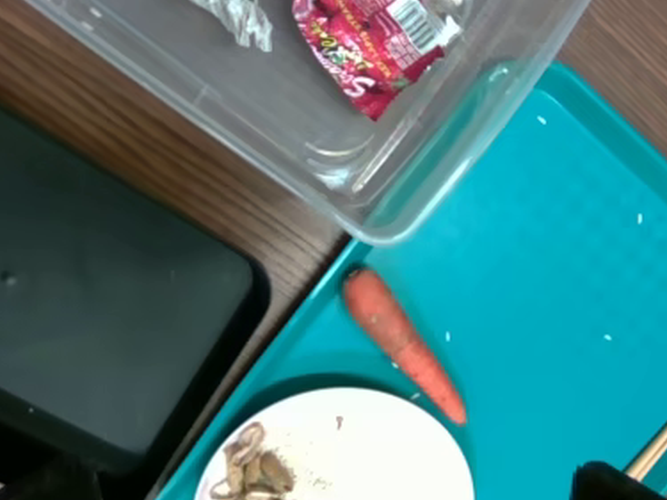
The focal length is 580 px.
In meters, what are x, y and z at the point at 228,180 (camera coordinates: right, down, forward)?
(-0.063, -0.041, 0.349)

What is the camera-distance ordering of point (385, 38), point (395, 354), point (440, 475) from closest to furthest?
point (385, 38) < point (395, 354) < point (440, 475)

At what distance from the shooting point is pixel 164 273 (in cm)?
34.8

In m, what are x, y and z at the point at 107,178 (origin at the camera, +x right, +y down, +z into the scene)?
(-0.130, -0.041, 0.336)

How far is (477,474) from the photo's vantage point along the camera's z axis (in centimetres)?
40.2

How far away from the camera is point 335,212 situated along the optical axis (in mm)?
256

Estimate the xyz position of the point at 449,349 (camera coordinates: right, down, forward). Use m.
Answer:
(0.077, 0.067, 0.382)

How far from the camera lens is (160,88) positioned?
10.20 inches

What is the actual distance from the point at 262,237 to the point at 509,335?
0.18m

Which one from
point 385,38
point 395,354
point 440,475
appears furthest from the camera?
point 440,475

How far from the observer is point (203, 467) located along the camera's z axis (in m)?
0.37

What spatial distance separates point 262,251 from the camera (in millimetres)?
358

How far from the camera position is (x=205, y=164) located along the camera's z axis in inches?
13.59

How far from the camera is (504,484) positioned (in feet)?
1.33

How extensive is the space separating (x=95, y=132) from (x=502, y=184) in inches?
9.72

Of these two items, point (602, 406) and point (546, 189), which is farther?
point (602, 406)

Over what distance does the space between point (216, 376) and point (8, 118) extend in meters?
0.19

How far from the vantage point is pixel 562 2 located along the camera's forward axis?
0.26 m

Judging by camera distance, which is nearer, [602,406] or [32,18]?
[32,18]

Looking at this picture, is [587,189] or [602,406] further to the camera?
[602,406]

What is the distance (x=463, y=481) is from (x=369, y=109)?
0.817 feet

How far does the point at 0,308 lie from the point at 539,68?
1.050 ft

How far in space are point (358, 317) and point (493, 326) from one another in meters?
0.10
